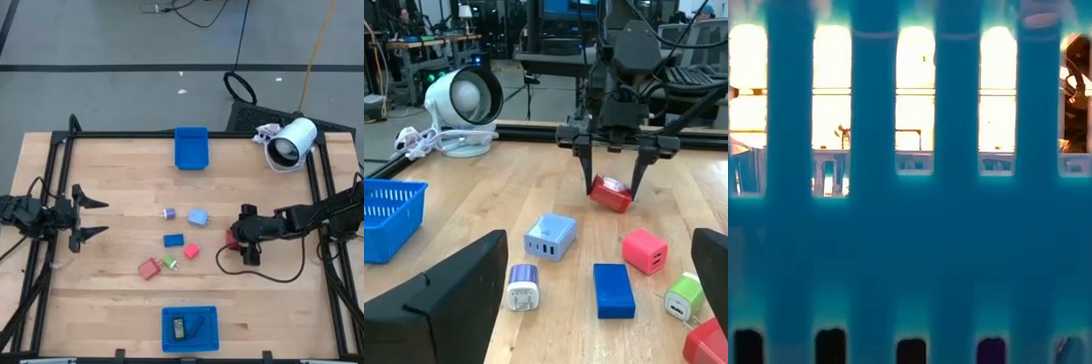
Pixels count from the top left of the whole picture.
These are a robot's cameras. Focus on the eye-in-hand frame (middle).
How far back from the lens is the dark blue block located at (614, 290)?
around 32.6 cm
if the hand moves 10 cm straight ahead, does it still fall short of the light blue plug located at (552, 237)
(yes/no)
yes
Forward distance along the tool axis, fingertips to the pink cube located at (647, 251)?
around 21.6 cm
